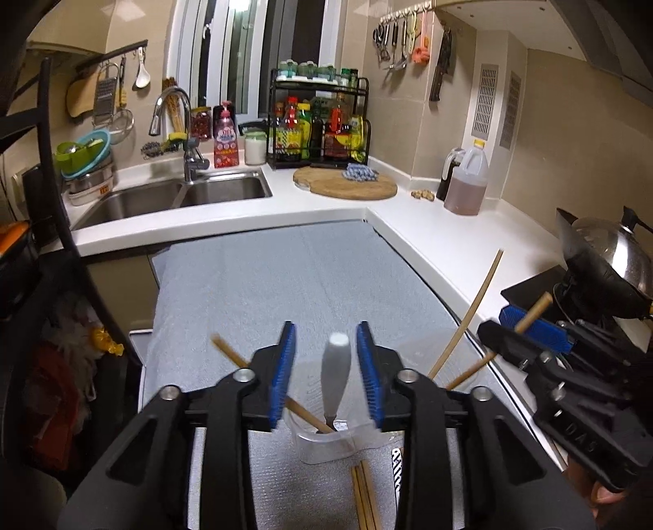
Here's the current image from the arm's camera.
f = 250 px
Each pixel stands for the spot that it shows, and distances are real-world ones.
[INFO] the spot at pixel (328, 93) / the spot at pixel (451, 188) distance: 26.8 in
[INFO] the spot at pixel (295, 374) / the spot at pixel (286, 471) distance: 5.2 in
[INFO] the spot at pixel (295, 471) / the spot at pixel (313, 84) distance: 43.4 in
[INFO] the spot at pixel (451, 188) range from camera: 27.3 in
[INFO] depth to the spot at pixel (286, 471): 7.8 in
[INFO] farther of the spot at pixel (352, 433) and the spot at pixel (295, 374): the spot at pixel (295, 374)
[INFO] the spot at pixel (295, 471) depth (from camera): 7.9 in
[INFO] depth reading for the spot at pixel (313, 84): 31.3 in
